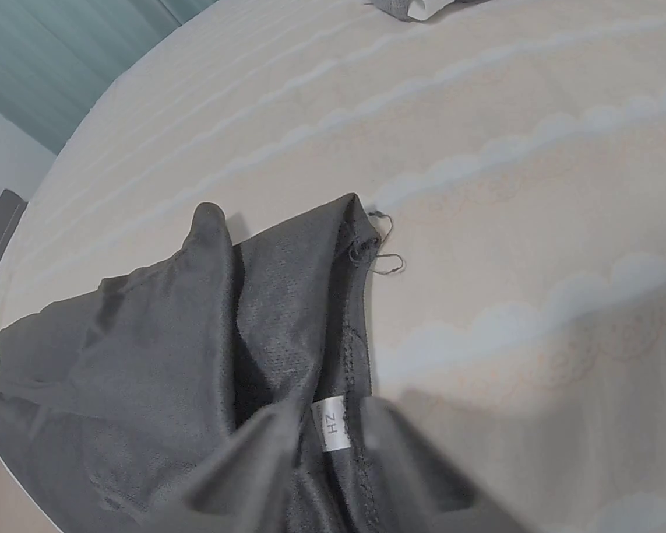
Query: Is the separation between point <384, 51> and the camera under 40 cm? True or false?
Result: True
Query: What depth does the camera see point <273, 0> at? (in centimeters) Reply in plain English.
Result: In camera coordinates, point <273, 0> has a depth of 42.6 cm.
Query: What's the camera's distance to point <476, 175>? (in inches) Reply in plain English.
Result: The camera sees point <476, 175> at a depth of 5.1 in.
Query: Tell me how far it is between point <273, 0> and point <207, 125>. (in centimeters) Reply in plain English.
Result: distance from point <273, 0> to point <207, 125> is roughly 37.3 cm
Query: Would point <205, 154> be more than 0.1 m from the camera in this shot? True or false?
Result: True
